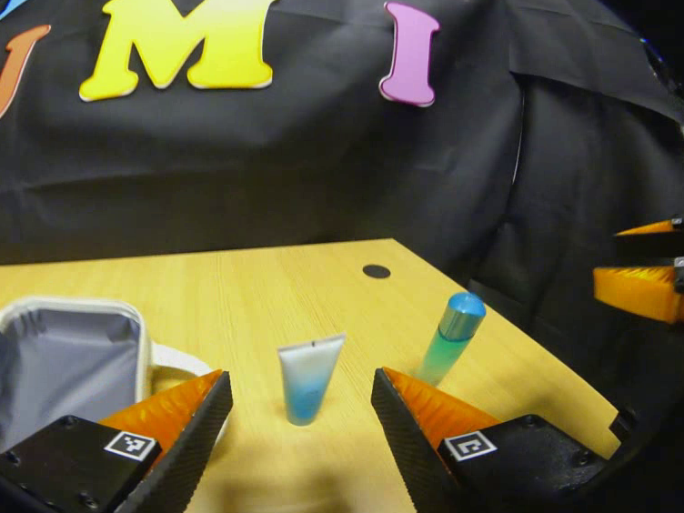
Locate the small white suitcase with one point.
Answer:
[30, 368]

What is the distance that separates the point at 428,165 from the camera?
0.609 m

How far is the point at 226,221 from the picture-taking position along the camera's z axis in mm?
483

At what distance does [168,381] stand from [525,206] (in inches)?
33.01

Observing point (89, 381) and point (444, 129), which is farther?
point (444, 129)

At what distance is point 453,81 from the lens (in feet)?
1.689

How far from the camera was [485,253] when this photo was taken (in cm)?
78.6

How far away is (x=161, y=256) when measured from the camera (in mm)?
449

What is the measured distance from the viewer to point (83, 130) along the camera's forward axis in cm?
28.1

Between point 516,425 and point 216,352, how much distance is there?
29.4 cm

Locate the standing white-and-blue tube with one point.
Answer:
[307,377]

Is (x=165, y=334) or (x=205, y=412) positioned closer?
(x=205, y=412)

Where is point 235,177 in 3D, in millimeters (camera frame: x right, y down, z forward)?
(-180, -153, 451)

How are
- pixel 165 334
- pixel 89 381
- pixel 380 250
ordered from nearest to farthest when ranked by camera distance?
pixel 89 381 < pixel 165 334 < pixel 380 250

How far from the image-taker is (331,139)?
49.4 centimetres

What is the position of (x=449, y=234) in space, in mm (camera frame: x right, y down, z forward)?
(285, -65, 722)

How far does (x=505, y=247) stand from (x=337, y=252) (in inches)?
19.67

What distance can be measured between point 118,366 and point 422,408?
0.961 ft

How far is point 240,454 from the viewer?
0.567 ft
